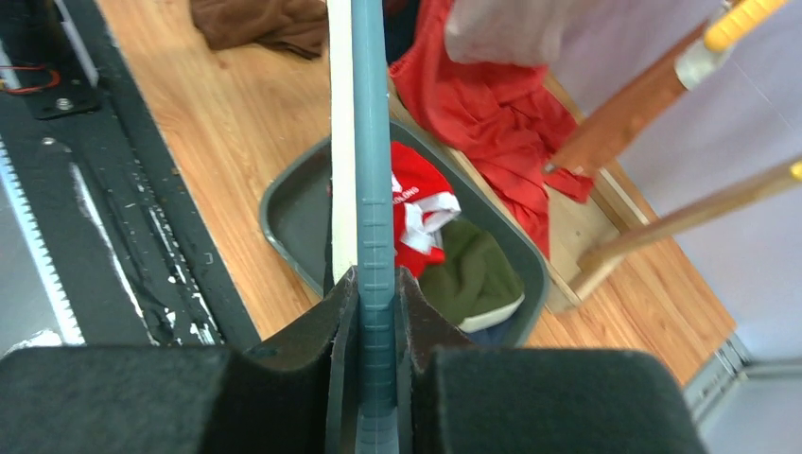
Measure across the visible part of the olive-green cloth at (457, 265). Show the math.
True span ≈ 10.8 cm
Edge pixels: (442, 241), (487, 311)
Apparent span = √((487 - 442)² + (311 - 241)²) = 83 px
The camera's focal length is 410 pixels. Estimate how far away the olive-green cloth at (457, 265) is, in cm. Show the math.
Depth = focal length × true span / apparent span = 410 × 10.8 / 83 = 53.3 cm
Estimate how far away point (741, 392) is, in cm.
68.5
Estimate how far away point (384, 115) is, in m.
0.121
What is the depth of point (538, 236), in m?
0.617
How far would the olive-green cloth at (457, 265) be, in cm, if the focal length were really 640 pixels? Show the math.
Depth = focal length × true span / apparent span = 640 × 10.8 / 83 = 83.3 cm
